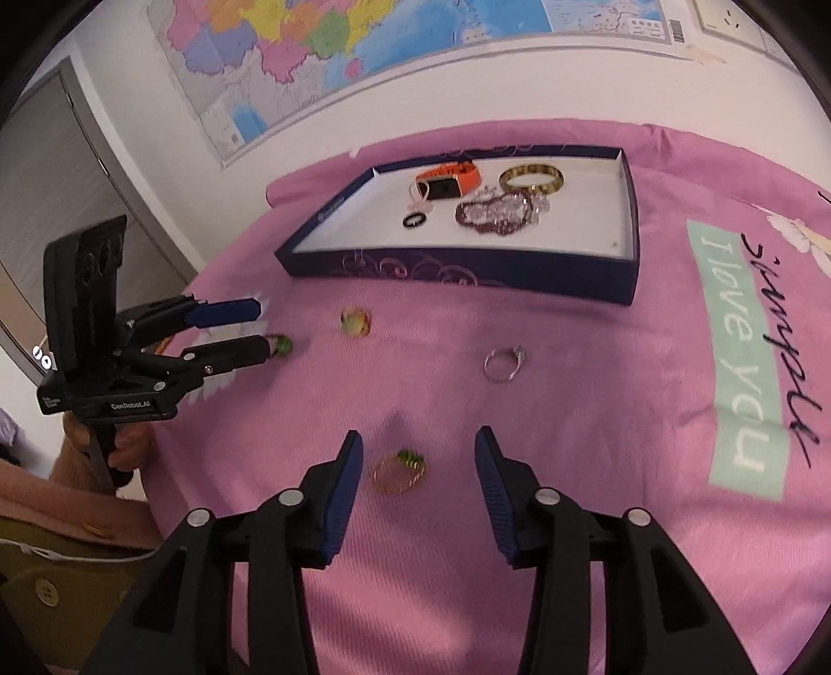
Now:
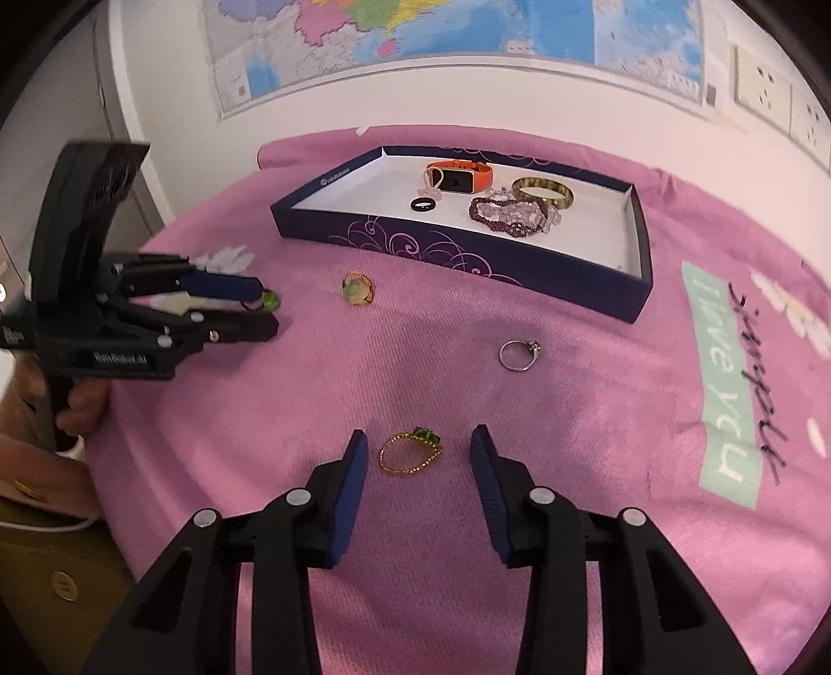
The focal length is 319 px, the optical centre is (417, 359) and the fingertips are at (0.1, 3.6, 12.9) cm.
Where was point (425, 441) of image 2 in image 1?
[410, 463]
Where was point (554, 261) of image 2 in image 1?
[535, 259]
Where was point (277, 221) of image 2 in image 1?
[283, 265]
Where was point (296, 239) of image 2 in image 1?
[303, 278]
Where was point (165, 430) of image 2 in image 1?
[208, 469]
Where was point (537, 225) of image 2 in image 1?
[523, 218]
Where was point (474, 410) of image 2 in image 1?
[460, 427]
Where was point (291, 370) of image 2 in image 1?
[303, 407]
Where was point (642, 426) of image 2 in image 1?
[637, 423]
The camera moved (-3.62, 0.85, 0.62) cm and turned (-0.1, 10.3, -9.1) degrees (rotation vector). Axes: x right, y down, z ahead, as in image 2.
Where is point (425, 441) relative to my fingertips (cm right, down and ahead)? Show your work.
Same point in image 1: (410, 463)
Lens distortion: small
With the camera's turn undone = (410, 463) rotated by (0.1, -10.3, 9.1) degrees = (335, 458)
Shift in x = 335 - 425 = -90 px
Pixels from centre = 335 - 417 = -82 px
Depth = (focal length * move right - pixels from centre * move ahead) / shift = (319 * (-3.62) - (-82) * 0.62) / (-90) = (-1154.78 - (-50.84)) / (-90) = -1103.94 / (-90) = 12.3 cm
Right of the camera = (x - centre x) * depth / focal length = (425 - 417) * 12.3 / 319 = 0.3 cm
Down from the camera = (y - centre y) * depth / focal length = (441 - 359) * 12.3 / 319 = 3.2 cm
Offset = (right, down, depth) - fingertips = (0.3, 3.2, 12.3) - (0.1, 3.6, 12.9) = (0.2, -0.4, -0.6) cm
Between the fingers? yes
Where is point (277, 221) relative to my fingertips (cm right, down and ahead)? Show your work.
Same point in image 1: (283, 265)
Lens distortion: too large to triangulate
Depth: about 24.7 cm
Right of the camera: about -12.6 cm
Down from the camera: about -12.3 cm
Offset = (right, down, depth) - fingertips = (-12.6, -12.3, 24.7) - (0.1, 3.6, 12.9) = (-12.7, -15.9, 11.8) cm
Between the fingers? no
